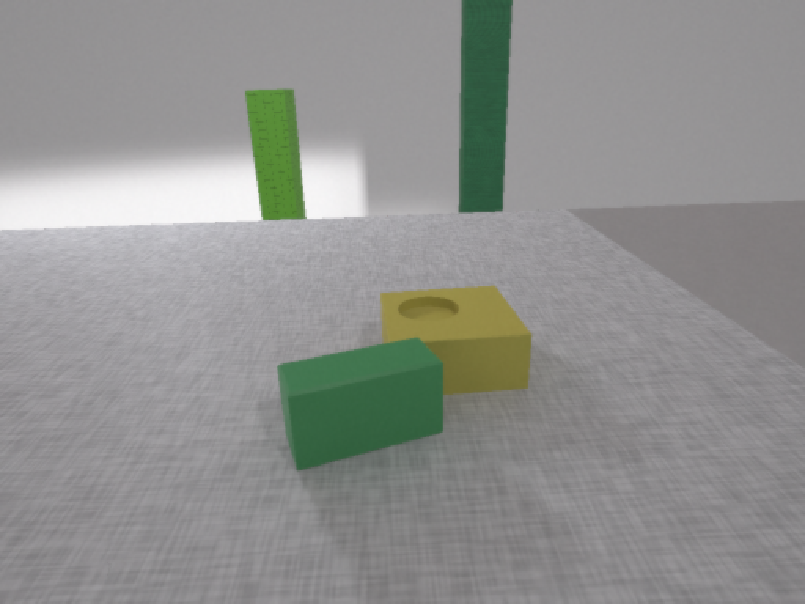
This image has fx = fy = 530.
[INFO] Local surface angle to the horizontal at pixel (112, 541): 0 deg
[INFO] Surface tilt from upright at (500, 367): 0 deg
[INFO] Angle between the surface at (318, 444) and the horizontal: 90 deg
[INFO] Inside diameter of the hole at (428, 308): 4 cm
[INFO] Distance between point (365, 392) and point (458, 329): 7 cm
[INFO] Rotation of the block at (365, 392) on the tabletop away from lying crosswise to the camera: 21 deg
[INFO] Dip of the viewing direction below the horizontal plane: 22 deg
